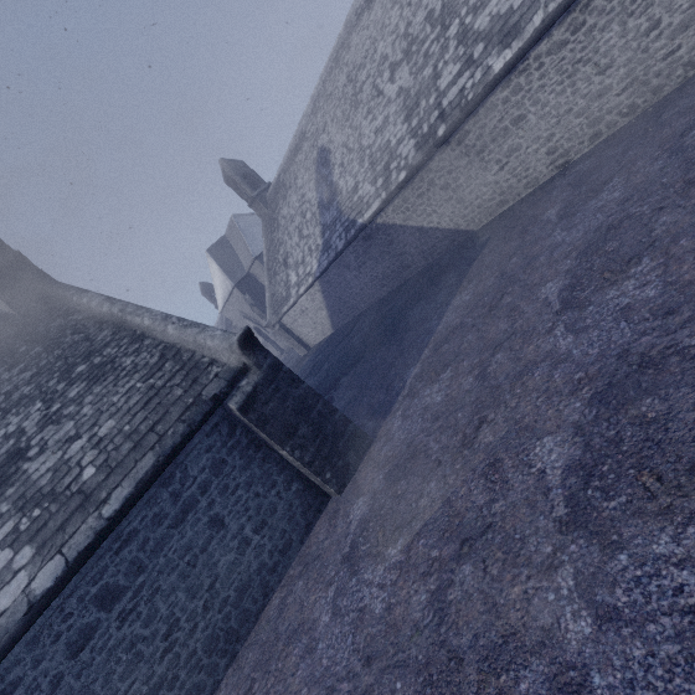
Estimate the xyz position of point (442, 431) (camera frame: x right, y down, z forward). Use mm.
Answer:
(1420, 1252, 6106)

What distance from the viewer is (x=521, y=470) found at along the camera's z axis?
170 inches

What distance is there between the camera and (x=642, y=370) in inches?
157

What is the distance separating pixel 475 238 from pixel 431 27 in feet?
20.9

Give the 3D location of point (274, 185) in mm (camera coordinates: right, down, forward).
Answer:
(-4812, -10685, 25570)

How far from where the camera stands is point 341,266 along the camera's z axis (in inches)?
717

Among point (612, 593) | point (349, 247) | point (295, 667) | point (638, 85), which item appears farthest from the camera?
point (349, 247)

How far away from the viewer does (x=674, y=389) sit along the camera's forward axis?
11.8 ft

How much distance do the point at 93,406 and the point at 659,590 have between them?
8.42 meters

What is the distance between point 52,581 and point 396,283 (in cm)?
1453

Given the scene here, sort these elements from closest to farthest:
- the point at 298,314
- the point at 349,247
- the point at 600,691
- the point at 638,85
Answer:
the point at 600,691 < the point at 638,85 < the point at 349,247 < the point at 298,314

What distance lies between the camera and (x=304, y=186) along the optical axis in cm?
2074

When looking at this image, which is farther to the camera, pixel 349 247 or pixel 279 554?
pixel 349 247

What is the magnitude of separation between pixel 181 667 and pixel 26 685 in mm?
1913

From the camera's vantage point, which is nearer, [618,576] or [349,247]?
[618,576]

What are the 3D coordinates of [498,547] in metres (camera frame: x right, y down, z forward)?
(1.41, 1.88, 3.88)

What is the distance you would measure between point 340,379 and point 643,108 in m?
10.4

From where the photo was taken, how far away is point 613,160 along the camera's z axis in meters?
8.14

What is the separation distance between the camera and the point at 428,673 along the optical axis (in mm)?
3553

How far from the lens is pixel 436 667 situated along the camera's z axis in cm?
354

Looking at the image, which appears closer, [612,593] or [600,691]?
[600,691]

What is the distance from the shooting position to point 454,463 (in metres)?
5.31

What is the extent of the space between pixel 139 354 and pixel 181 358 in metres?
1.14
